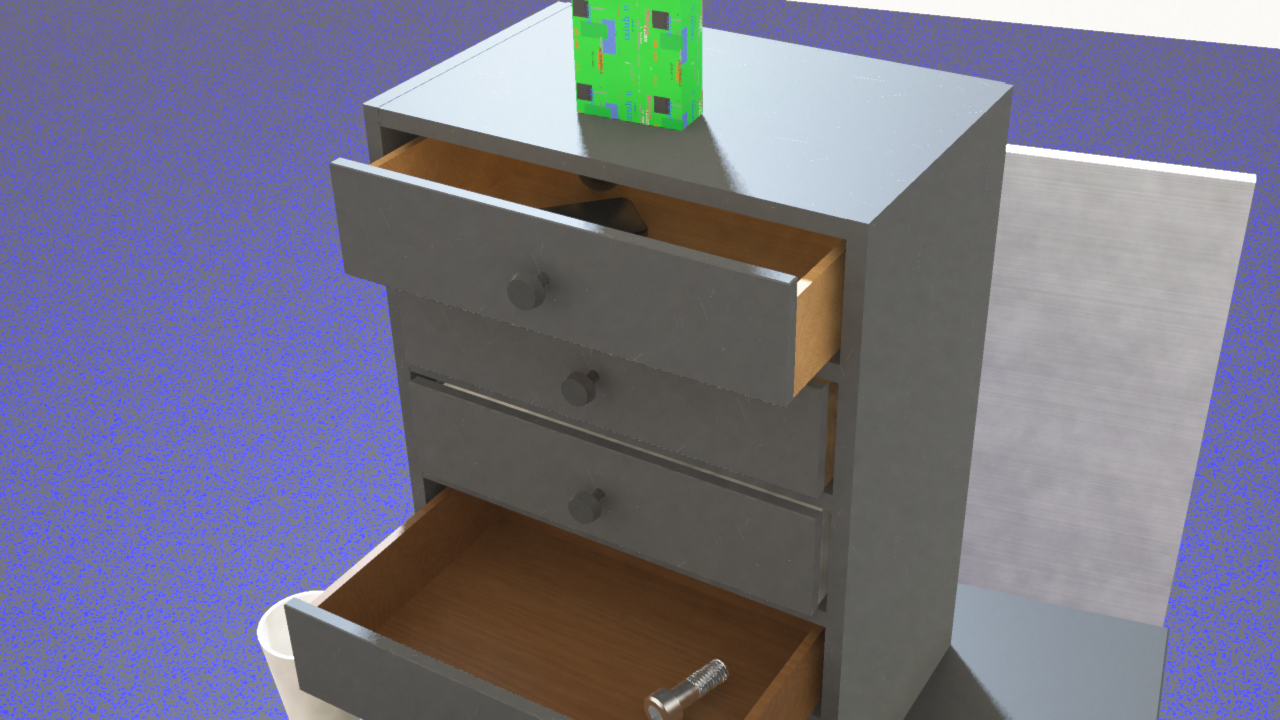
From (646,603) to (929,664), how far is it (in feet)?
0.950

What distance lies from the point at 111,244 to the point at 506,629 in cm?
330.8

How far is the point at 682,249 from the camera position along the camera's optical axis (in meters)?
1.006

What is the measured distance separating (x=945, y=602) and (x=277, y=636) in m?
0.621

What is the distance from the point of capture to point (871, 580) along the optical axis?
1.207m

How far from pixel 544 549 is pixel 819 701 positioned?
12.23 inches

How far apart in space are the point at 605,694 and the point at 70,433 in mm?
2569

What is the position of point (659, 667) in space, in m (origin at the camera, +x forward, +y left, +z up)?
(1.289, -0.016, -0.260)

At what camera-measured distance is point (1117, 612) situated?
1945mm

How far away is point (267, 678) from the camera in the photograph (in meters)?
2.795

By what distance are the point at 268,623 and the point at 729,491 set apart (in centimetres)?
48.6

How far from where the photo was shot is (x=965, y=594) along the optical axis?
155.6cm

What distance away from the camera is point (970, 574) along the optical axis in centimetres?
199.8

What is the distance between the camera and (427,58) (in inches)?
215.61

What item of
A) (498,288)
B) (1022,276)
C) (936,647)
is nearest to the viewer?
(498,288)

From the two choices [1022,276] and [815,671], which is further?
[1022,276]

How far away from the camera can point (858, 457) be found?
1099mm

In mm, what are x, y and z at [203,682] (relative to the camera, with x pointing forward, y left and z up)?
(2790, 799, -590)

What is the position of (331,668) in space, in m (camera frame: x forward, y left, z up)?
(1.235, 0.250, -0.250)

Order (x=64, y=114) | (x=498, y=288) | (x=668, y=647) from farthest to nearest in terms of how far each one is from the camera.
(x=64, y=114)
(x=668, y=647)
(x=498, y=288)

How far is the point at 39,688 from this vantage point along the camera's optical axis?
2.787 meters

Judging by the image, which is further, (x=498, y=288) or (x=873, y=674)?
(x=873, y=674)

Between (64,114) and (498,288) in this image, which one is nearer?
(498,288)
